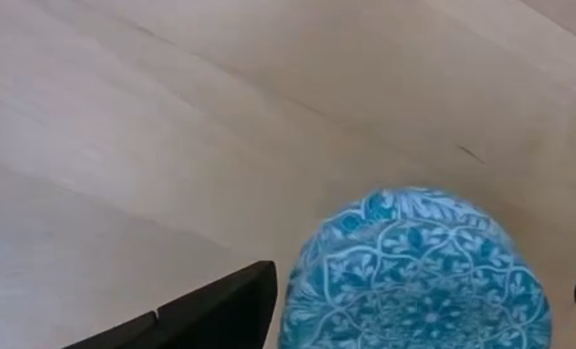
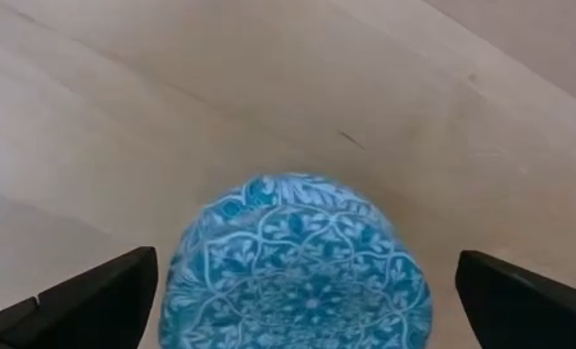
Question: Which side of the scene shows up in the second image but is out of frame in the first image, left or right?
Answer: right

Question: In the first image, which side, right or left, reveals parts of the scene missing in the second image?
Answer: left

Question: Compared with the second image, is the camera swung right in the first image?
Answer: no

